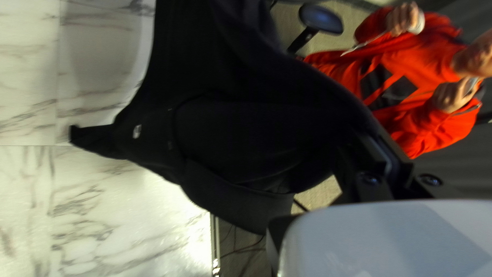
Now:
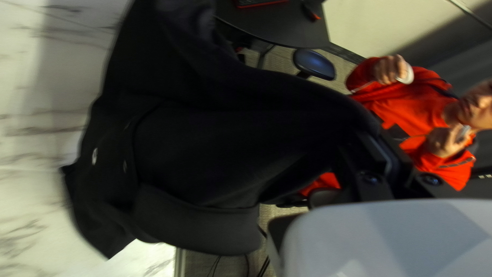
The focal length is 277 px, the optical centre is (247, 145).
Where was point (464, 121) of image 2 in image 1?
[473, 70]
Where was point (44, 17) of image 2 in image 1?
[66, 4]
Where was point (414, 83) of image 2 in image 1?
[424, 33]
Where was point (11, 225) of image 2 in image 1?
[77, 191]
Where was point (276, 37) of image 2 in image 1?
out of view
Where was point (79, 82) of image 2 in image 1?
[109, 63]
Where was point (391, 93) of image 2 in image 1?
[401, 44]
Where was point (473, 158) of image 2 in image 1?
[480, 105]
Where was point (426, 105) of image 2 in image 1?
[435, 54]
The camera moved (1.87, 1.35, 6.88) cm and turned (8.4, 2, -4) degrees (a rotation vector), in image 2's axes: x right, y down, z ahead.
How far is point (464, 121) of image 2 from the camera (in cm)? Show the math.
Same point in image 1: (473, 70)
Lens distortion: small
Corrected for the turn = (473, 70) rotated by (-8.4, -2, 4) degrees = (455, 128)
Parallax in x = 455 - 464 = -9 px, too small to triangulate
Depth ≈ 94.4 cm
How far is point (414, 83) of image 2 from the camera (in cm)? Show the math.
Same point in image 1: (424, 33)
Lens distortion: small
Corrected for the turn = (424, 33) rotated by (-8.4, -2, 4) degrees = (409, 91)
Parallax in y = 91 - 83 = 8 px, too small to triangulate
Depth ≈ 108.5 cm
